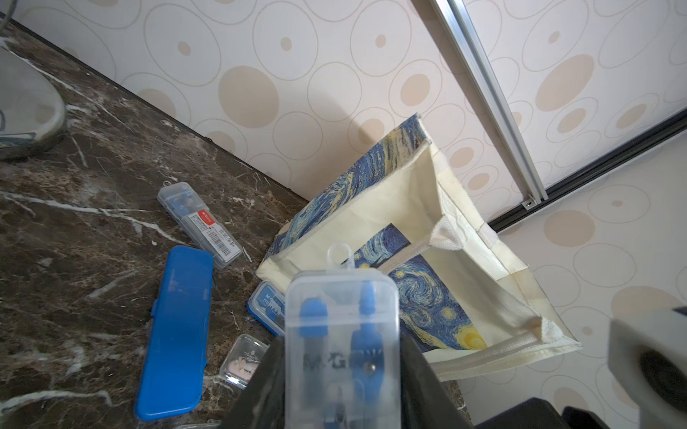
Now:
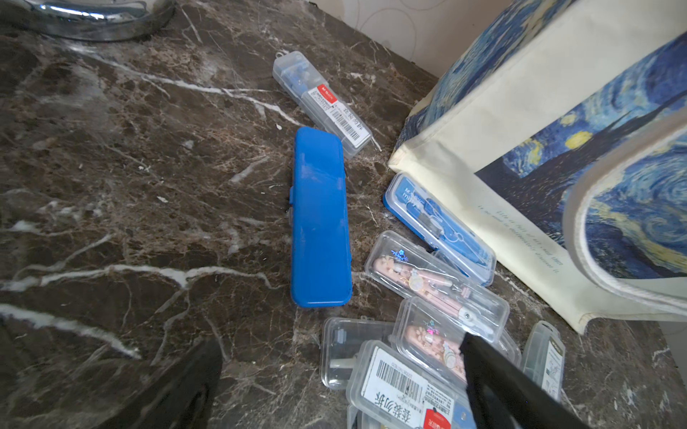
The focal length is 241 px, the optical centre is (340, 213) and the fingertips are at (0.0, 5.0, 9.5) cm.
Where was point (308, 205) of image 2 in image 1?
[169, 316]
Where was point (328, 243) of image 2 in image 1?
[183, 351]
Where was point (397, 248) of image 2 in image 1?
[249, 349]
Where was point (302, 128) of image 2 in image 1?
[177, 245]
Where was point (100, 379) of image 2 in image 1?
out of view
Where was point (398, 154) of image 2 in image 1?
[264, 265]
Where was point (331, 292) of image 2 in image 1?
[179, 400]
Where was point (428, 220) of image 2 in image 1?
[283, 321]
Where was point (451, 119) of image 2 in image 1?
[295, 248]
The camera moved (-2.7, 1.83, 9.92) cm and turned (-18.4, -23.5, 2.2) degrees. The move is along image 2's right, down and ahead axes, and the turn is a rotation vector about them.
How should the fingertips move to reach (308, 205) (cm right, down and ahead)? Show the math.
Same point in image 1: (169, 316)
Lens distortion: small, but non-square pixels can throw off triangulation
Estimated depth ≈ 21.2 cm
Right of the camera = (x − centre x) × depth / focal length = (308 − 340) × 21.2 / 241 = -2.8 cm
Down from the camera = (y − centre y) × depth / focal length = (205 − 213) × 21.2 / 241 = -0.7 cm
Offset = (right, down, depth) − fingertips = (-2.8, -0.7, 21.2) − (0.0, 5.0, 9.5) = (-2.8, -5.7, 11.7) cm
If I closed now, would that point be between the fingertips? no
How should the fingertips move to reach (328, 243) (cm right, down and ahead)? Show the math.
Same point in image 1: (183, 351)
Lens distortion: small, but non-square pixels can throw off triangulation
Estimated depth ≈ 20.7 cm
Right of the camera ≈ -1.0 cm
Down from the camera ≈ 2.4 cm
Offset = (right, down, depth) − fingertips = (-1.0, 2.4, 20.7) − (0.0, 5.0, 9.5) = (-1.0, -2.6, 11.2) cm
If I closed now, would that point be between the fingertips? no
